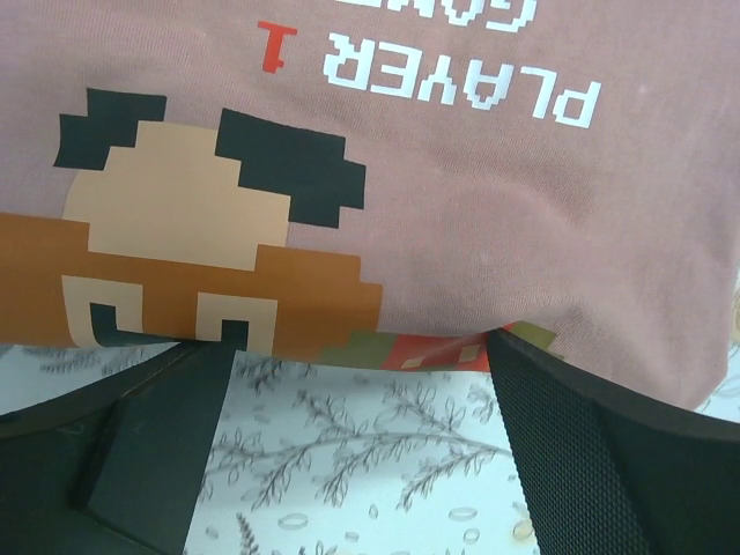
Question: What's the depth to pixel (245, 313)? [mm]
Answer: 121

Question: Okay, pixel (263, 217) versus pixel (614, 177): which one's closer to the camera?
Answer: pixel (263, 217)

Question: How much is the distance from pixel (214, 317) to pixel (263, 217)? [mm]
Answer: 29

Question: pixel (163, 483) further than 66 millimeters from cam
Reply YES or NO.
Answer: YES.

